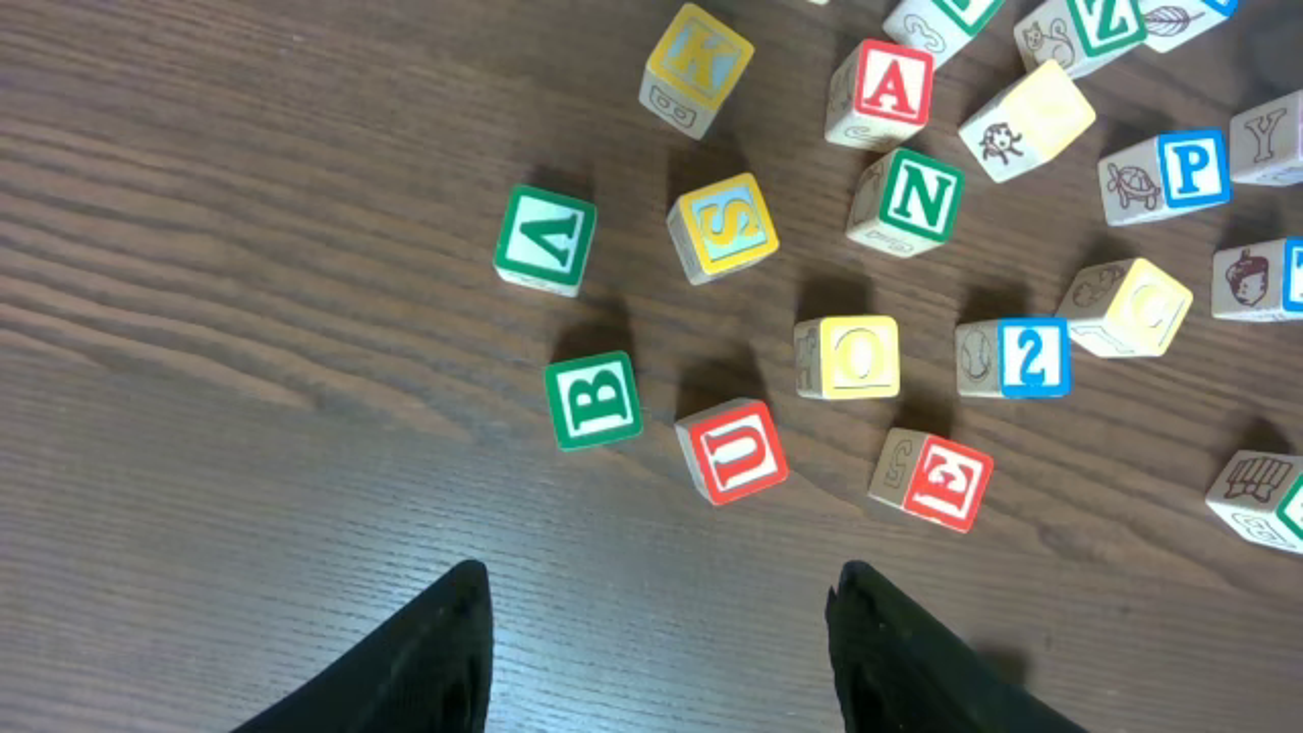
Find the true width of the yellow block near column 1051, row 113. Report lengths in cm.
3.0
